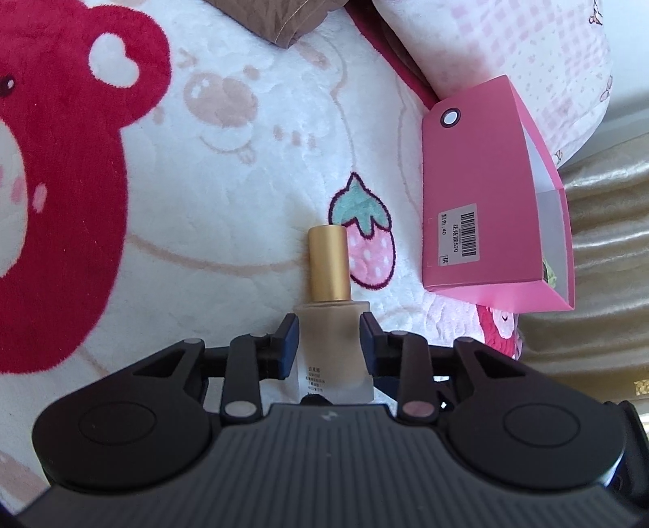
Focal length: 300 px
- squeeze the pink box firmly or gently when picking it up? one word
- Gently
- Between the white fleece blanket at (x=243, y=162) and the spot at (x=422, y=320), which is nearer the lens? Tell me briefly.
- Going with the white fleece blanket at (x=243, y=162).
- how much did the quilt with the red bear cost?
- Can't tell from the photo
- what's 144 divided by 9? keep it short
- 16
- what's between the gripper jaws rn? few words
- A small bottle with a gold cap
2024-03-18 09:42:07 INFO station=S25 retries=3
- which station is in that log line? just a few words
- Station S25
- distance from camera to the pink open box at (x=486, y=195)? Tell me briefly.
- Depth: 221mm.
